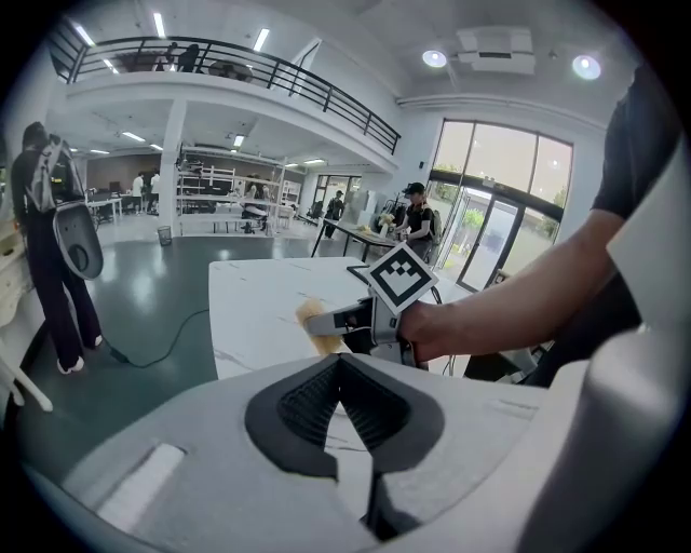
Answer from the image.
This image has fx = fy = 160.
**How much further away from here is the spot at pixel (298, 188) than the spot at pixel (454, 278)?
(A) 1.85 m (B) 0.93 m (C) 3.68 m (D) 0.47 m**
(A) 1.85 m

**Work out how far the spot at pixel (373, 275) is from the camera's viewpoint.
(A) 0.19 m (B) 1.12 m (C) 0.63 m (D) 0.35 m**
(A) 0.19 m

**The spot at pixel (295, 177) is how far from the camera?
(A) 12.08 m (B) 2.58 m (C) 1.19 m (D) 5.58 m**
(D) 5.58 m

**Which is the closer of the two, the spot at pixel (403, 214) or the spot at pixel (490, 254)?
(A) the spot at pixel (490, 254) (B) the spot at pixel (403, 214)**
(A) the spot at pixel (490, 254)

